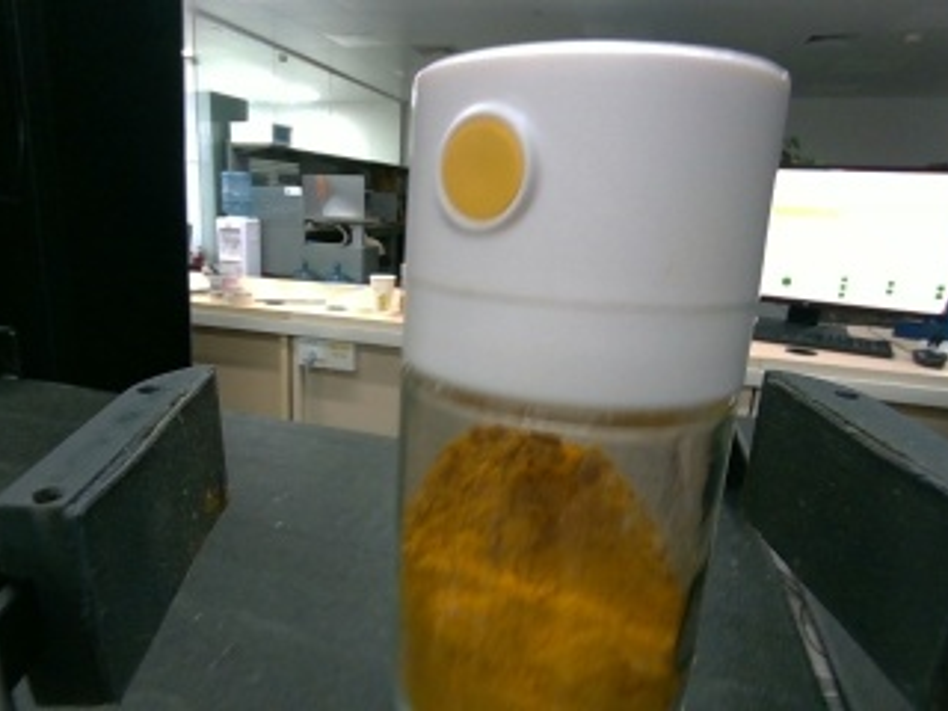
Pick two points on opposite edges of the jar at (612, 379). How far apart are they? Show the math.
True size ≈ 4.7 cm
Endpoints: (403, 371), (738, 384)
Size in the image = √((738 − 403)² + (384 − 371)²) = 335 px
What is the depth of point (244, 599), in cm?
16.6
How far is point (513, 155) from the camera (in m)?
0.077
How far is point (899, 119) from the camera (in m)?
5.166
